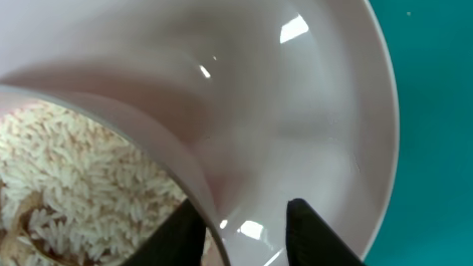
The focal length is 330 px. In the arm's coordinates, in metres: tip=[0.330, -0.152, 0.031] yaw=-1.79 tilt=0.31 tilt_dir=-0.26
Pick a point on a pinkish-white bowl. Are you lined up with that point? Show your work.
Pinkish-white bowl: at (225, 26)
Going straight down, the gripper lands at: (243, 174)
Gap right in the image ~ -0.007 m
Gap up in the image ~ 0.055 m
Image right, in the arm's axes = (cos(yaw), sin(yaw)) = (cos(-1.79), sin(-1.79)) = (-0.217, -0.976)
Image up, in the arm's axes = (-sin(yaw), cos(yaw)) = (0.976, -0.217)
Move = gap right * image right + gap up * image up = -0.007 * (-0.217, -0.976) + 0.055 * (0.976, -0.217) = (0.055, -0.005) m
Target = tip + move = (0.330, -0.152) + (0.055, -0.005) = (0.385, -0.157) m
Length of the move = sqrt(0.055**2 + (-0.005)**2) = 0.055 m
Lined up (within 0.02 m)? 0.055 >= 0.02, so no
